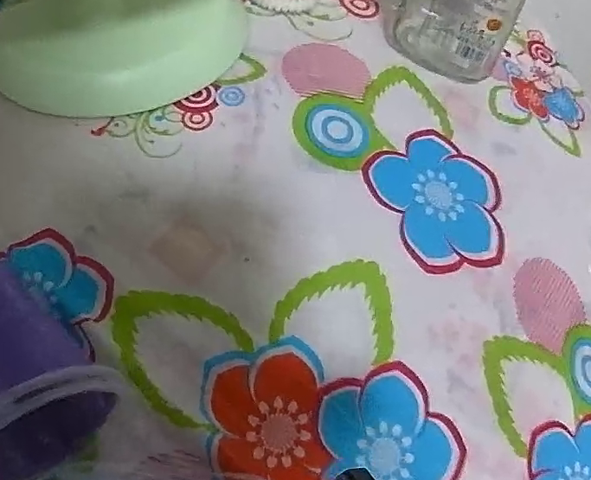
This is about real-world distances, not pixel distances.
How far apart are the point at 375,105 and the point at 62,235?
20.1cm

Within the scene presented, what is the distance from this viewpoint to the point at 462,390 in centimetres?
24.2

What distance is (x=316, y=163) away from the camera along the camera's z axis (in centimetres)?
29.3

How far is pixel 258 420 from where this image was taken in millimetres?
219

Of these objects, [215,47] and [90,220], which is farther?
[215,47]

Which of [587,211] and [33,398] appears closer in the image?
[33,398]

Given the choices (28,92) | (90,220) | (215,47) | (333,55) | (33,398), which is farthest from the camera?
(333,55)

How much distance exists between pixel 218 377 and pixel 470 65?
0.262 m

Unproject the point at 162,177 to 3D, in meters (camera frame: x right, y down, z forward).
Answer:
(-0.068, -0.033, 0.273)

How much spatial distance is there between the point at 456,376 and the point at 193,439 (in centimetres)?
12.9

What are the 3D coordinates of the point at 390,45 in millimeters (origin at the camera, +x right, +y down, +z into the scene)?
(74, -138, 360)

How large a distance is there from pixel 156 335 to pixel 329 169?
0.430 feet

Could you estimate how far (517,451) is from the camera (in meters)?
0.232

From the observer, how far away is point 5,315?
16.6 centimetres

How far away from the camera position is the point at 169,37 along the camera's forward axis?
0.998 feet

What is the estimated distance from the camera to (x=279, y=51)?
0.338 meters

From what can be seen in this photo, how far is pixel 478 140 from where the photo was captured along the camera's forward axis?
32.7cm

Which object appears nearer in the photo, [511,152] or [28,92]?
[28,92]

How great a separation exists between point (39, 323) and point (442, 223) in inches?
8.33

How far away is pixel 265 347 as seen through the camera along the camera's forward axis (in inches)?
9.29

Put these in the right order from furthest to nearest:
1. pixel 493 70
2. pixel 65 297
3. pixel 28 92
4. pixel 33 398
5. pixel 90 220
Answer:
1. pixel 493 70
2. pixel 28 92
3. pixel 90 220
4. pixel 65 297
5. pixel 33 398

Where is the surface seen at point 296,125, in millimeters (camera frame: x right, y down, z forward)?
(3, -66, 305)

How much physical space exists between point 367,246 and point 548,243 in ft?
0.396
